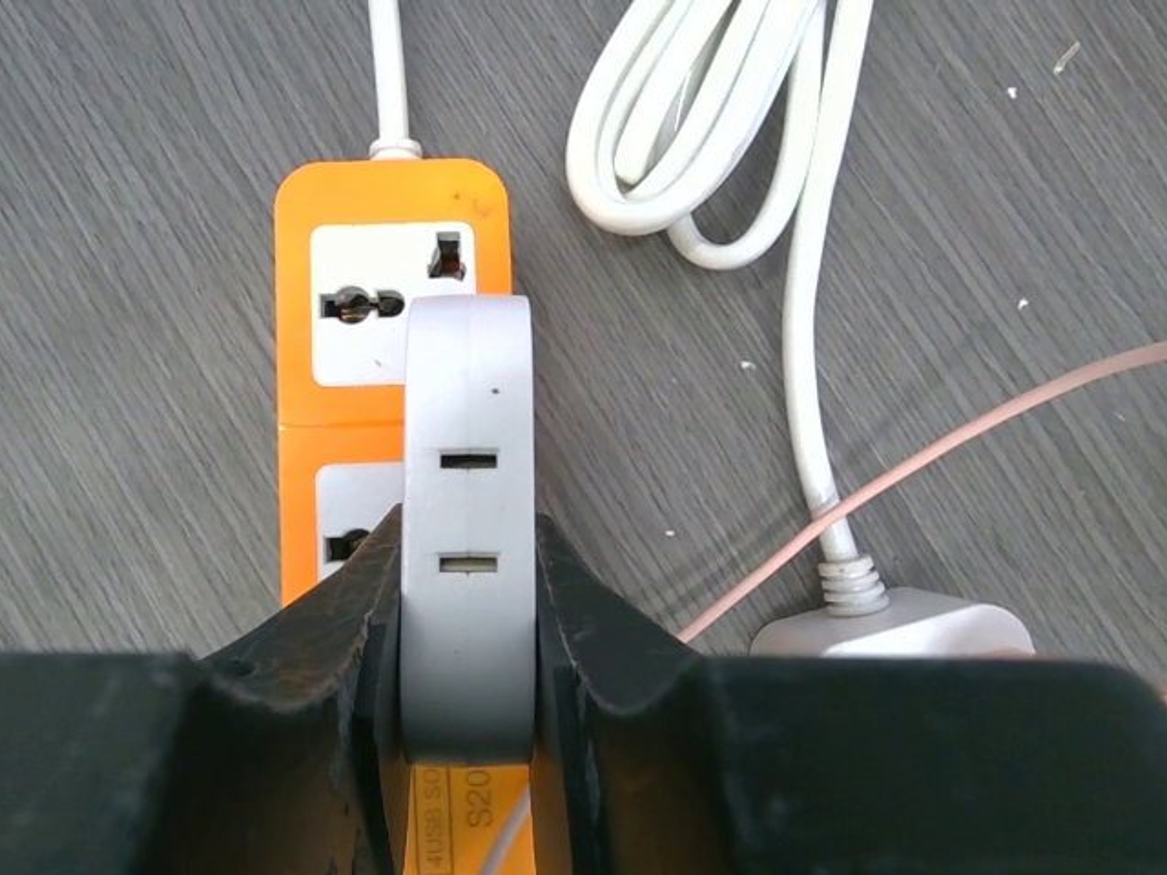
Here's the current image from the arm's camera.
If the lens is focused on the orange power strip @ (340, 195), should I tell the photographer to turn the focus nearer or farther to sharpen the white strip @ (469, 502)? nearer
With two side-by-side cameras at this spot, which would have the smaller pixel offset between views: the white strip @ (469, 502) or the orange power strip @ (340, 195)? the orange power strip
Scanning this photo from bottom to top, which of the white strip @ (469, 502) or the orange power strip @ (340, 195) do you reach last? the orange power strip
